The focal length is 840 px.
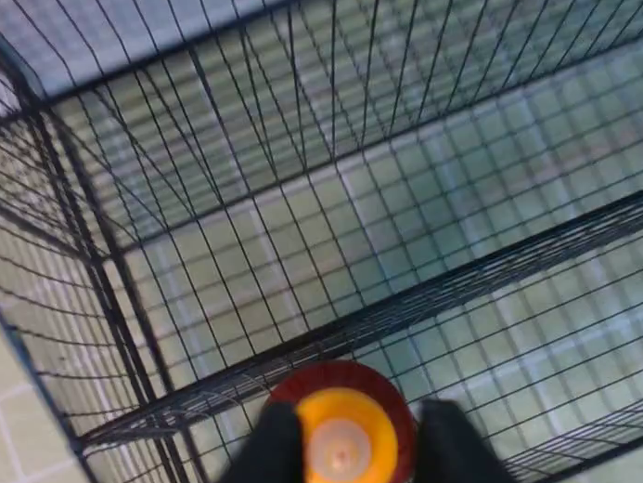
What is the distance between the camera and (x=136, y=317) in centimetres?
40.8

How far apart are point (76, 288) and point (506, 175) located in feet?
0.72

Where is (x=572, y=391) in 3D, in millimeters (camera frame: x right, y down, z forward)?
(122, 73, 403)

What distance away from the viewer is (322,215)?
41.5cm

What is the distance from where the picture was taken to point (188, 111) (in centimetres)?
42.0

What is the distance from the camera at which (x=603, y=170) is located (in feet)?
1.41

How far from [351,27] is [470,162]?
0.09 m

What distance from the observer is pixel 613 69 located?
17.34 inches

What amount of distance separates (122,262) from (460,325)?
0.551 feet

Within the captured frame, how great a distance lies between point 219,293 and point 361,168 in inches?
3.73

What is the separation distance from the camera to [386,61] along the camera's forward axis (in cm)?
43.3

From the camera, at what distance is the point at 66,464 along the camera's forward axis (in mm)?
398

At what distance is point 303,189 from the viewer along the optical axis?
41.9 cm

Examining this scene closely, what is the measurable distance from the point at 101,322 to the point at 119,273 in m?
0.03

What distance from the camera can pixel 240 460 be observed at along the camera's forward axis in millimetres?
96

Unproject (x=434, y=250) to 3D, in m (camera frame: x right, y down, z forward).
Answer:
(0.056, 0.004, 0.415)

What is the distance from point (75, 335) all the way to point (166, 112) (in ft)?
0.39

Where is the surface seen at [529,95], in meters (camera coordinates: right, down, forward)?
(0.108, -0.076, 0.434)
